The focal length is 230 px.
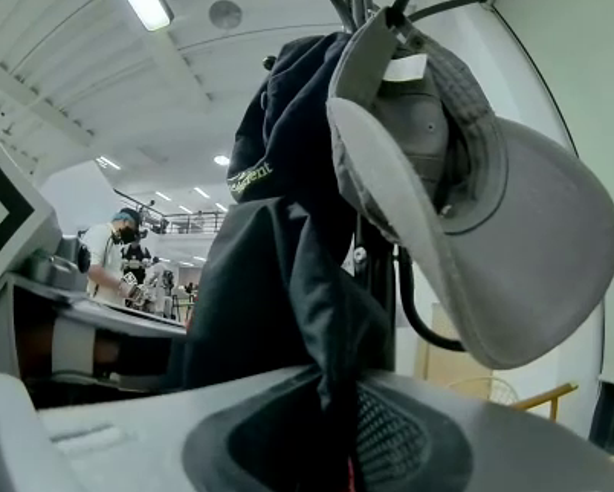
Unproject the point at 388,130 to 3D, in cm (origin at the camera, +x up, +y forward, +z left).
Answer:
(7.8, 13.8, -5.3)

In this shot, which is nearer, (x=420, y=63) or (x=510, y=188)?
(x=510, y=188)

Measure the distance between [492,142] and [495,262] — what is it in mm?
95

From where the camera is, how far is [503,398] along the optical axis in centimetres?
58.6

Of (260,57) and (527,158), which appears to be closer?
(527,158)

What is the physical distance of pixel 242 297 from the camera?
0.112 metres

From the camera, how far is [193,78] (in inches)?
68.73

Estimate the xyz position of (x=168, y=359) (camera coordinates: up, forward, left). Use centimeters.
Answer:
(-5.7, 10.3, 7.2)

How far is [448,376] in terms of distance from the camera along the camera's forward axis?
0.997 m

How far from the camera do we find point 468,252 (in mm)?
101

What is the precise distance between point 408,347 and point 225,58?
2772 millimetres

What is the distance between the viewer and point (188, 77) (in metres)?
1.696

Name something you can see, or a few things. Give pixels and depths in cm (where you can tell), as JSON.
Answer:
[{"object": "garment", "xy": [289, 306]}, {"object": "grey cap", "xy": [494, 220], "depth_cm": 10.6}]

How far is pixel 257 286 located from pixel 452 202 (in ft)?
0.472

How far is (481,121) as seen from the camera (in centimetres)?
13.3

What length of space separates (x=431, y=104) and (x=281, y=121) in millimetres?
110

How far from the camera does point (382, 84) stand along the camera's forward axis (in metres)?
0.144

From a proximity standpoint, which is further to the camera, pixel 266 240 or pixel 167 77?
pixel 167 77
